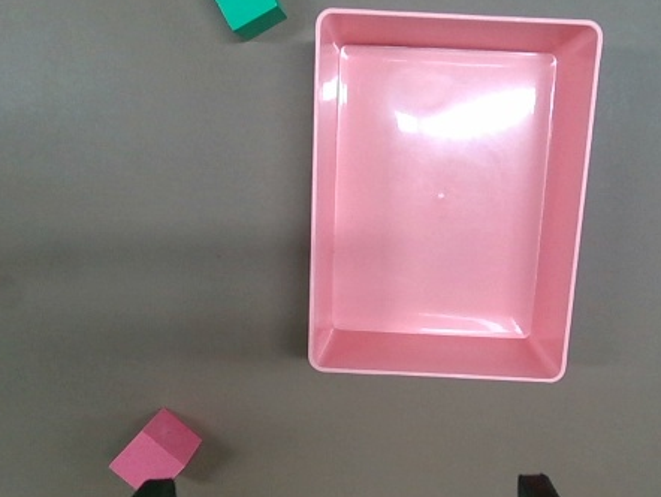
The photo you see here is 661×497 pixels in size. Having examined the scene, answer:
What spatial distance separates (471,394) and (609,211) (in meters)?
0.248

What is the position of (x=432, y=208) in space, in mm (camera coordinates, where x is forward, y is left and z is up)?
(604, -108, 41)

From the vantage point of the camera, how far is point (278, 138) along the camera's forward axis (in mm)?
610

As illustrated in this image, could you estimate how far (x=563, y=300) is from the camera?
0.524 m

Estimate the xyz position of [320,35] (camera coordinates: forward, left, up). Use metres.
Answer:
(0.498, 0.007, 0.180)

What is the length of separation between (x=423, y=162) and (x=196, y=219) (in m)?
0.248

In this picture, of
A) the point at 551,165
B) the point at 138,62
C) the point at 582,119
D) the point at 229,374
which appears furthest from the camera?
the point at 229,374

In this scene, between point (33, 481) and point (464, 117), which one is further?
point (33, 481)

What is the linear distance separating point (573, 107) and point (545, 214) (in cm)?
11.5

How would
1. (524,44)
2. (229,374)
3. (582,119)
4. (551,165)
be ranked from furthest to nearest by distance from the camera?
(229,374)
(551,165)
(524,44)
(582,119)

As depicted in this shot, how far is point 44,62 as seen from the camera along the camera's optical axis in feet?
2.047

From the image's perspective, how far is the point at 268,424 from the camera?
26.22 inches

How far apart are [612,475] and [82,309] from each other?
0.631 metres

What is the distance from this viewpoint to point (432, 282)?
2.025 ft

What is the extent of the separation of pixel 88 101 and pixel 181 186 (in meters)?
0.126

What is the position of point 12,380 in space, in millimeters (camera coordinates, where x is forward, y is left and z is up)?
(691, 363, -153)

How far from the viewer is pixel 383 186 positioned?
1.991 ft

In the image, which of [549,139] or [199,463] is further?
[199,463]

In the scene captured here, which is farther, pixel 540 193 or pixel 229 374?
pixel 229 374

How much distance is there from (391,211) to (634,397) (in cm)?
34.4

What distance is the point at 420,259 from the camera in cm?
61.5

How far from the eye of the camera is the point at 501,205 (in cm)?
59.5

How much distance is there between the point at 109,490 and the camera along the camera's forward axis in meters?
0.703
